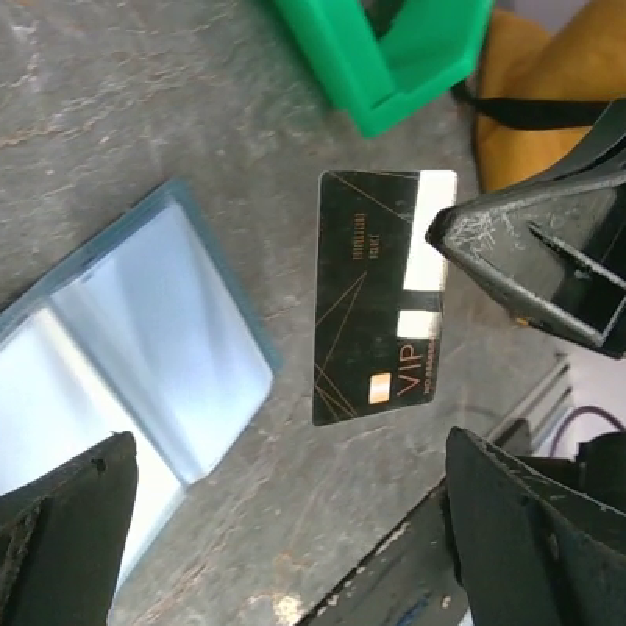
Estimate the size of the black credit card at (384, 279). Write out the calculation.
Actual span ≈ 8.2 cm
Edge pixels: (380, 410), (389, 171)
Span in pixels = √((389 − 380)² + (410 − 171)²) = 239 px
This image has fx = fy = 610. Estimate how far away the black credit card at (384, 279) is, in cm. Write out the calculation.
Depth = focal length × actual span / span in pixels = 610 × 8.2 / 239 = 20.9 cm
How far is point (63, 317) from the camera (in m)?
0.209
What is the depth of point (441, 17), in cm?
36.4
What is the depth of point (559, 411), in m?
0.738
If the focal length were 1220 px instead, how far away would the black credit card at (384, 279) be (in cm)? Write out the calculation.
Depth = focal length × actual span / span in pixels = 1220 × 8.2 / 239 = 41.9 cm
